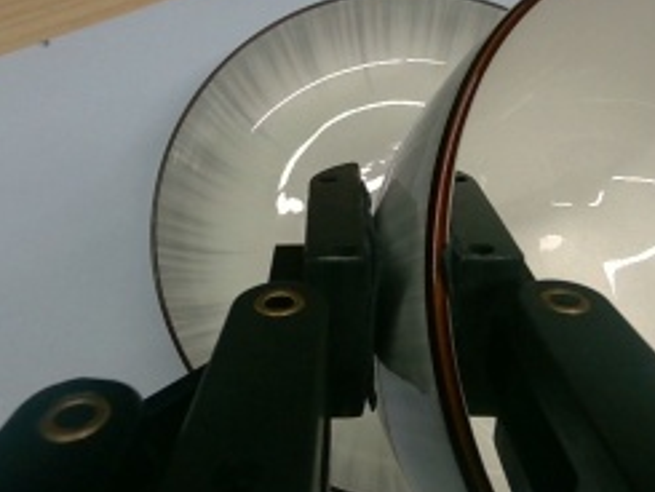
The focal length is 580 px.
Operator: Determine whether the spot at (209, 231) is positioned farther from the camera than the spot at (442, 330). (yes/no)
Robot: Yes.
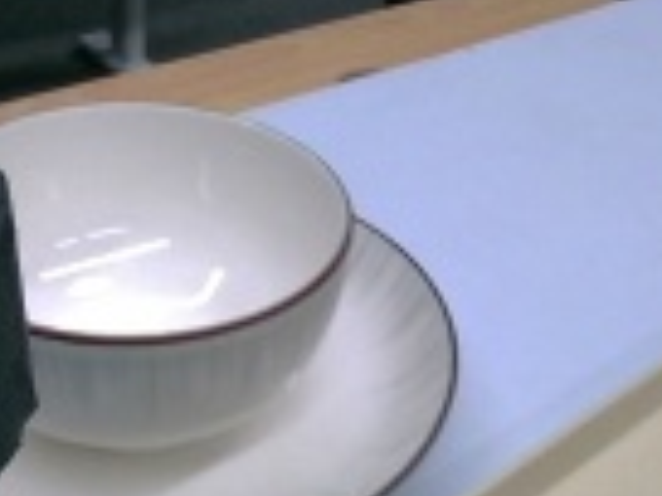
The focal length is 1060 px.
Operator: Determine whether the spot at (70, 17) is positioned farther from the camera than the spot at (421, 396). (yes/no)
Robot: Yes.
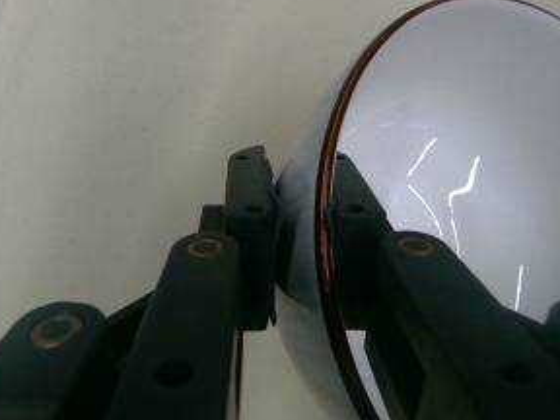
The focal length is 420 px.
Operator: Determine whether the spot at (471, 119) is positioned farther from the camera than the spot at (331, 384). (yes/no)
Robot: Yes.
